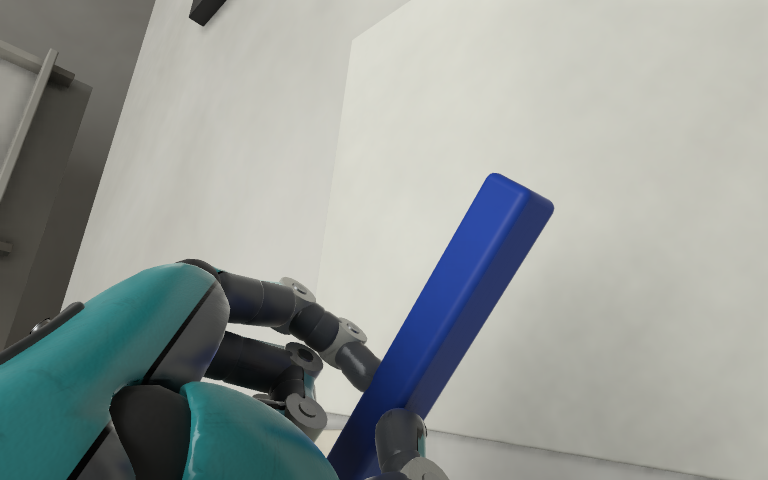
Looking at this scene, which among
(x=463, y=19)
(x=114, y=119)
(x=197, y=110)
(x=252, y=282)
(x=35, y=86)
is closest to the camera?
(x=252, y=282)

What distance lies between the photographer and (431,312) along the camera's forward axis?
3.77 inches

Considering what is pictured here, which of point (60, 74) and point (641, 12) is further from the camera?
point (60, 74)

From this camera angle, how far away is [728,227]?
0.15 metres

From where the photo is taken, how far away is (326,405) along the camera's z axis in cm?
26.1

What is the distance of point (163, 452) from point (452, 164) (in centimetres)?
21.6

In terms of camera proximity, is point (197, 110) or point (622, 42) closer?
point (622, 42)

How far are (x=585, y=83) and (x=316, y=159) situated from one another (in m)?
0.21

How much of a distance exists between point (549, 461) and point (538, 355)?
3.9 centimetres

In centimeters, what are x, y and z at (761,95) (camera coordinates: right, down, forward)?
(12.8, -4.9, 15.4)

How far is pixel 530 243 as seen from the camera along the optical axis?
93mm

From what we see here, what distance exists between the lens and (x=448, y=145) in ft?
0.83

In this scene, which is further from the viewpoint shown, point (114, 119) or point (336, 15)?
point (114, 119)

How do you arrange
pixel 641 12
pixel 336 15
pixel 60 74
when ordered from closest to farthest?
pixel 641 12 → pixel 336 15 → pixel 60 74

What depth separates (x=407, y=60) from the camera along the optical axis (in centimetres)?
30.3

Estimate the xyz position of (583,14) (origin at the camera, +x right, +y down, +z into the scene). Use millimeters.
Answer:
(95, -107, 215)

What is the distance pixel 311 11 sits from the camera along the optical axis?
0.44 meters

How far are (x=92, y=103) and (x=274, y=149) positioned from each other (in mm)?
2170

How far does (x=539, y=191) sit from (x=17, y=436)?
0.20 metres

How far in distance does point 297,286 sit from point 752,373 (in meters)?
0.14

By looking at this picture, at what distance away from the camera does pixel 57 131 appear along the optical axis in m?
1.41

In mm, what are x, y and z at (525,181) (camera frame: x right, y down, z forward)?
(66, -27, 210)

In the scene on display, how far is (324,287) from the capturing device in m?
0.29
